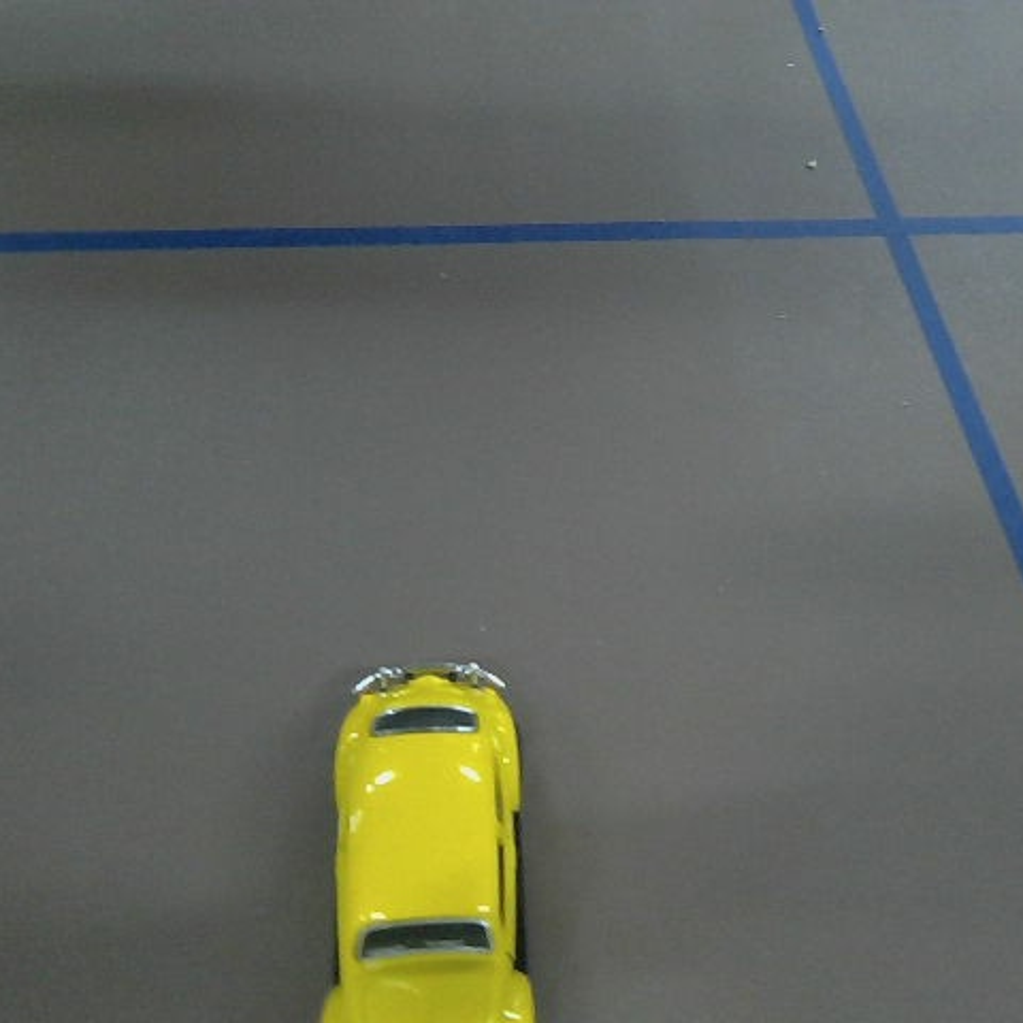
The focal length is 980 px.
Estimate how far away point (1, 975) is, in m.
0.23
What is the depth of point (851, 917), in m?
0.26
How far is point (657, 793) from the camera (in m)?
0.27
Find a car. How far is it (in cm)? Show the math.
Location: (429, 747)
Edges: (337, 842), (518, 842)
Size in pixels = 518 − 337 = 181 px
True size ≈ 4.4 cm
Depth = focal length × true size / size in pixels = 980 × 4.4 / 181 = 23.8 cm
